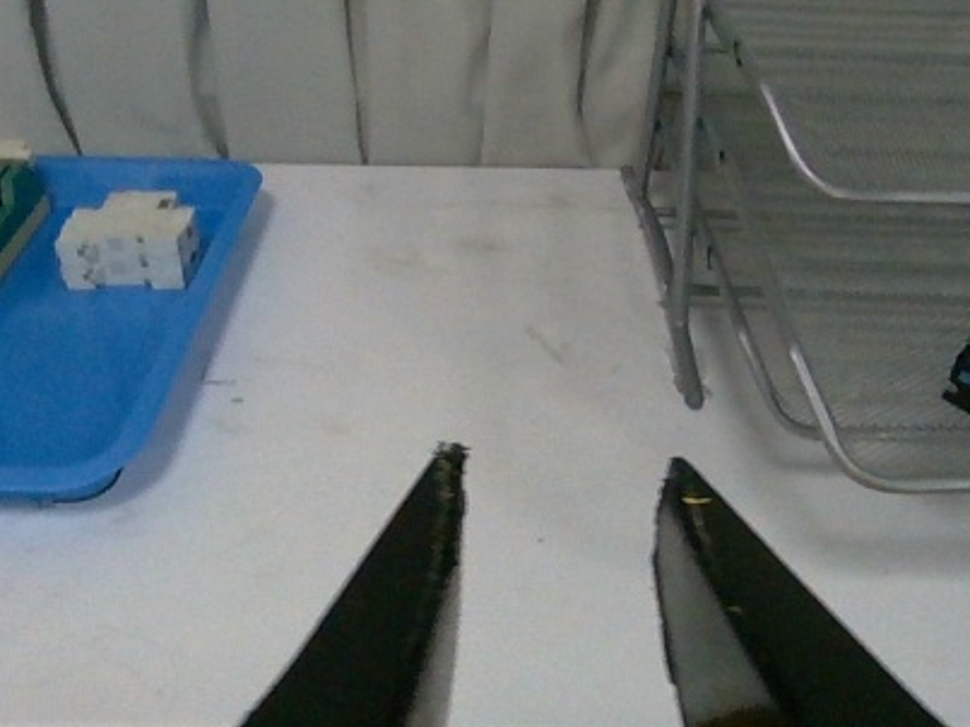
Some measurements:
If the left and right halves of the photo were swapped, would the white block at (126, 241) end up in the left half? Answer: no
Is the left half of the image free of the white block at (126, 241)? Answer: no
